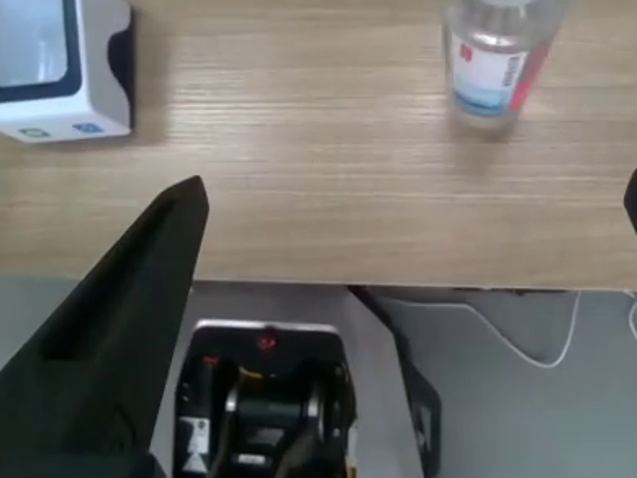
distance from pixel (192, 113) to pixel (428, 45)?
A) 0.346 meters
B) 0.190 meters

B

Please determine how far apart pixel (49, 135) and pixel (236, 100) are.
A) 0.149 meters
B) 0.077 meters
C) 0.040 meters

A

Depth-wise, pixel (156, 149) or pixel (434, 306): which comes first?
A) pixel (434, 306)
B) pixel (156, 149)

B

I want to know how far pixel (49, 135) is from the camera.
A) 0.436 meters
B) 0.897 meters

A

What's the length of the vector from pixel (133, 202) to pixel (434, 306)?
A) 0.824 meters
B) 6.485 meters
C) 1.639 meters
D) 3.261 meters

A

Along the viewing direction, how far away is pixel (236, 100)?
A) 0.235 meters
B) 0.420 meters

B

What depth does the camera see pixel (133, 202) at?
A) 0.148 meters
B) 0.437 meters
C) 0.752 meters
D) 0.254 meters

B

